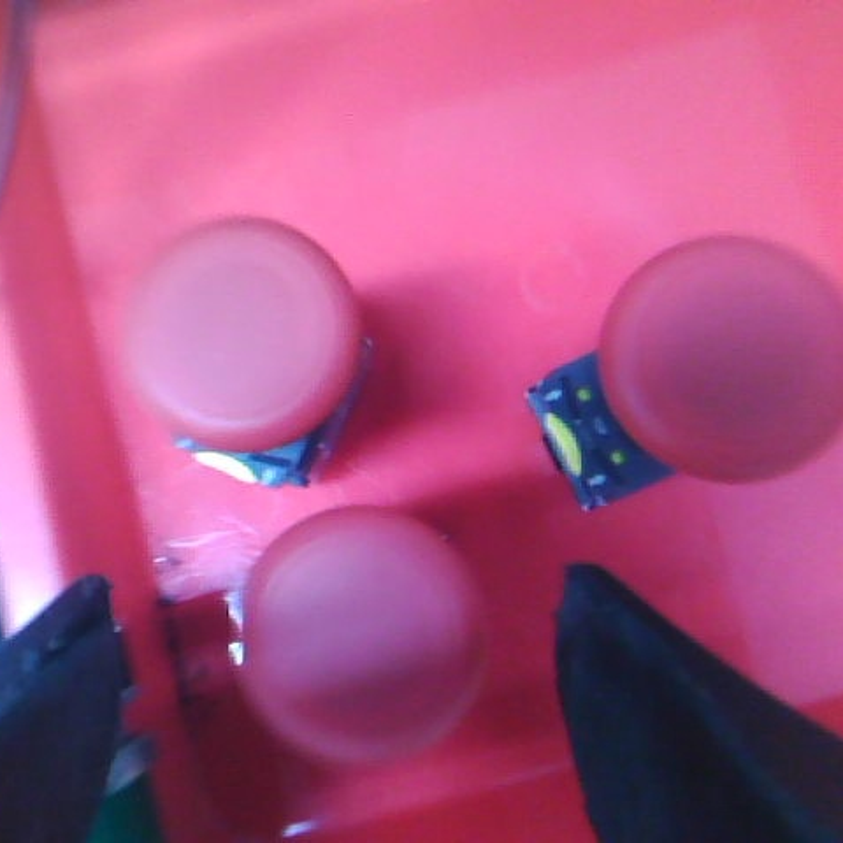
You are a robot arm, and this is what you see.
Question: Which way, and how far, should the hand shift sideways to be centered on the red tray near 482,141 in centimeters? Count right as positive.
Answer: +3.4

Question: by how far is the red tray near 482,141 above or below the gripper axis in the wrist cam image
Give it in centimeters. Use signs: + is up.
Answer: +5.5

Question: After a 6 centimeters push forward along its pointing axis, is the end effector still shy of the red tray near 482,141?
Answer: yep

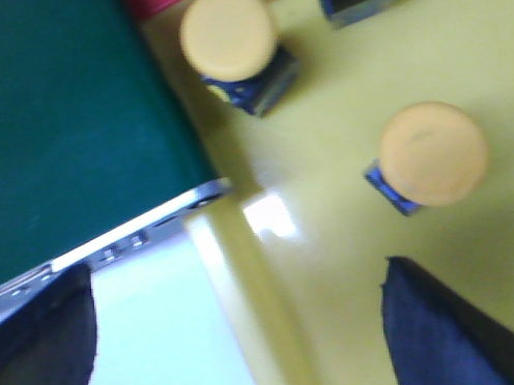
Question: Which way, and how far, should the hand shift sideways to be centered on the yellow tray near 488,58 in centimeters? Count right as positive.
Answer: +12.1

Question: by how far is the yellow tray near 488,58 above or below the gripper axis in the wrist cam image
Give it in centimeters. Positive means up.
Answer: +2.9

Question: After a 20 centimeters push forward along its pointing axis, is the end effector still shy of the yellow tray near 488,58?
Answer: nope

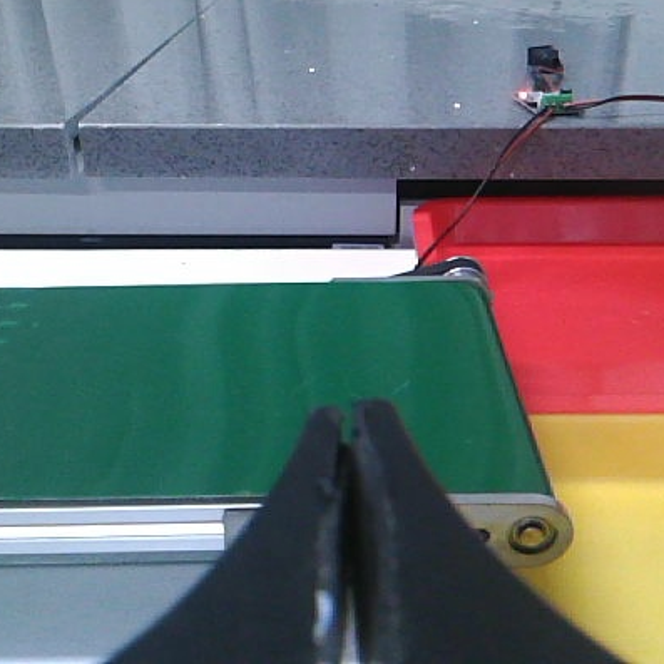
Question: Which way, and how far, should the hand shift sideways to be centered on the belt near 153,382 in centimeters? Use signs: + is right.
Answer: -8.2

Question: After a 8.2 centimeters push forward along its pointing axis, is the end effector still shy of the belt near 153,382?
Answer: yep

